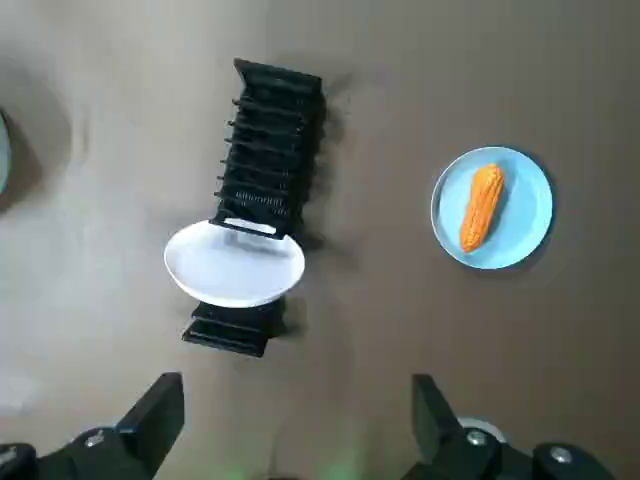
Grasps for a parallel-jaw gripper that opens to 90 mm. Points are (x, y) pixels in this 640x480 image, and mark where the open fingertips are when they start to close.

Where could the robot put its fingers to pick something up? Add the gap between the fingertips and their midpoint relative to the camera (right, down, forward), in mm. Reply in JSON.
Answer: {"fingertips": [[455, 201], [496, 212]], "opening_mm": 65, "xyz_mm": [236, -53, 587]}

